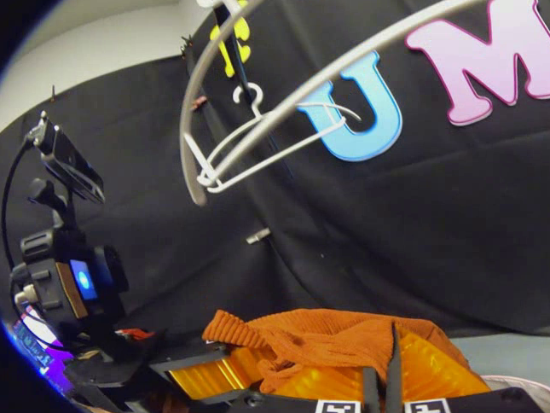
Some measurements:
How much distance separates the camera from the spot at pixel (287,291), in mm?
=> Roughly 1235 millimeters
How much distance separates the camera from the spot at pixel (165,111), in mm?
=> Roughly 1258 millimeters
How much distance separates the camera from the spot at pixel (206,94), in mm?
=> Roughly 1079 millimeters
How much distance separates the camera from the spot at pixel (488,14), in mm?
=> Roughly 298 millimeters
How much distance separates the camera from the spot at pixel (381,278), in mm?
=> Roughly 933 millimeters
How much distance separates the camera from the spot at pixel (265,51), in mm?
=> Roughly 801 millimeters
